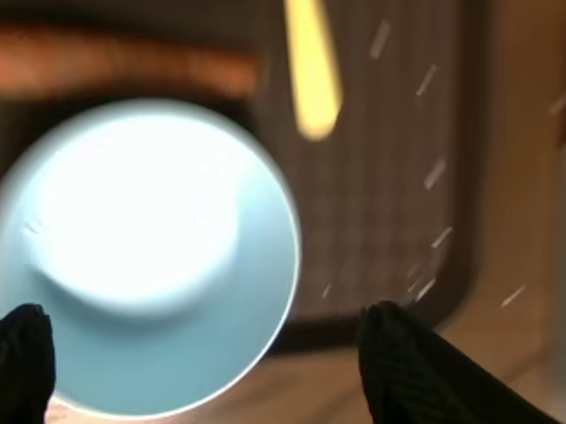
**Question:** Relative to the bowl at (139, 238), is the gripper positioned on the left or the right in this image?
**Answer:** right

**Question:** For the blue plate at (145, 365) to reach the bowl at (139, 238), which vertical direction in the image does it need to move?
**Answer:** up

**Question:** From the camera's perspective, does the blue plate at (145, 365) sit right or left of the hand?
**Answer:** left

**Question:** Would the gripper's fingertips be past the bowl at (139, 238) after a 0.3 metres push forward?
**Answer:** yes

